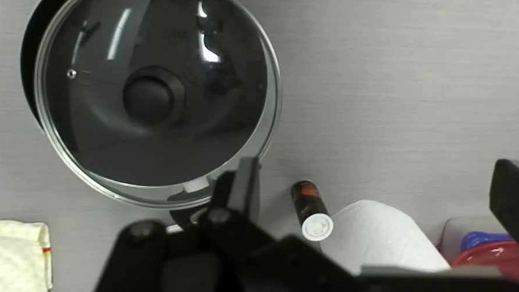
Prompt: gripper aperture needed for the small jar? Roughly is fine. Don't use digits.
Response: four centimetres

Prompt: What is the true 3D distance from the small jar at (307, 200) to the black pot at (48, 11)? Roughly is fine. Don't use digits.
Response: thirty-six centimetres

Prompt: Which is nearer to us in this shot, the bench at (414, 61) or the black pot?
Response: the black pot

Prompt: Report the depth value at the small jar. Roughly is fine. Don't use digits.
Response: fifty-six centimetres

